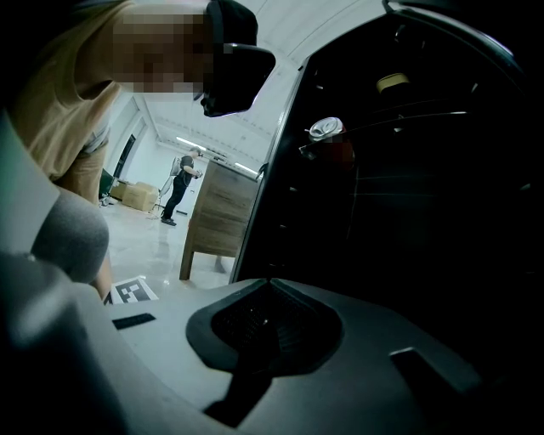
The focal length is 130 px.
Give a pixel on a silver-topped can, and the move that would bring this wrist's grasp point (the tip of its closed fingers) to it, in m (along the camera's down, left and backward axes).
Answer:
(327,129), offset (-0.189, -0.094, -0.060)

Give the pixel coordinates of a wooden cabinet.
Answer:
(216,222)

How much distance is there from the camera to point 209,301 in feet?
0.211

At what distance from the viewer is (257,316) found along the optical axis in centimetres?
8.7

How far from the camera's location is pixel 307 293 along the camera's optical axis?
3.03 inches

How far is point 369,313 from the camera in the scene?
48 mm

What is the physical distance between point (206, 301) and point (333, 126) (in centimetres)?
25.0

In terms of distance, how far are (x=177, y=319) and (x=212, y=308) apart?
1.9 cm

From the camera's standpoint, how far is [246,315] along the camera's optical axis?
0.247ft

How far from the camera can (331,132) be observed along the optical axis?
6.36 inches

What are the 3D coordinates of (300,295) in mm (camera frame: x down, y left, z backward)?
(51, -19, -77)

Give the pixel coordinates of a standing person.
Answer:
(184, 183)

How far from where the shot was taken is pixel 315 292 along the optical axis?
78mm

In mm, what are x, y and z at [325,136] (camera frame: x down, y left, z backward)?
(-123, -82, -166)

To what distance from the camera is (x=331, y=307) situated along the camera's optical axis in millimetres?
59
